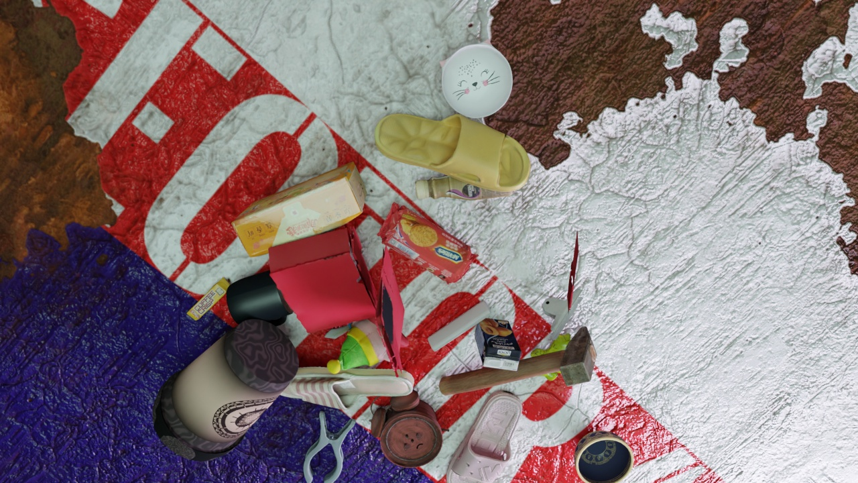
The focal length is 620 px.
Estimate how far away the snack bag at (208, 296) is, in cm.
111.4
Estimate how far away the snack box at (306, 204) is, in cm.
100.9
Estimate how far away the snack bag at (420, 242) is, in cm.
107.3
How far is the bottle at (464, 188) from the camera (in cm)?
104.9
